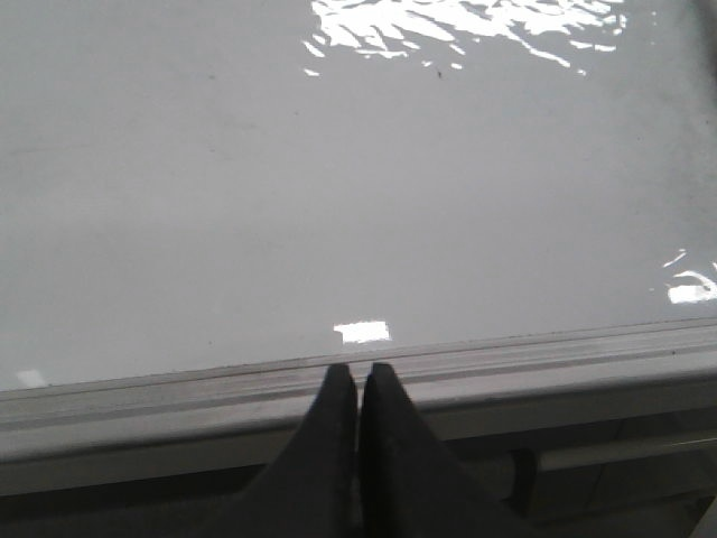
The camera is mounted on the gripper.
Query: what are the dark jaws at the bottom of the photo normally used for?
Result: gripping and picking things up
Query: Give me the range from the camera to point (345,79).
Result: 19.0 cm
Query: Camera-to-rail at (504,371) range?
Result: 18.3 cm
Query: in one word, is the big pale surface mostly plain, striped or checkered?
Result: plain
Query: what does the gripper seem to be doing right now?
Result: it seems to be held in front of a big pale panel with nothing clearly in its grip.
